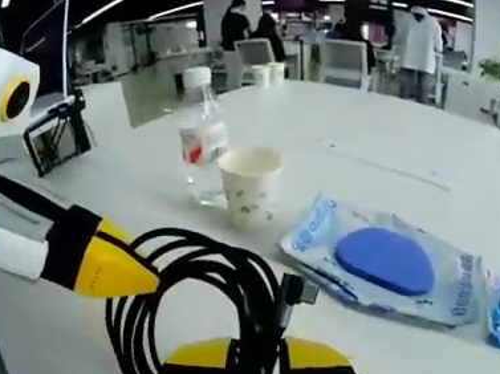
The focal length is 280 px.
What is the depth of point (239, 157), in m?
0.320
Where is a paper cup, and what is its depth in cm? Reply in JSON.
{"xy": [255, 185], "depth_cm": 27.6}
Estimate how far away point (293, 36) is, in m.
2.950
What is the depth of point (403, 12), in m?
1.821
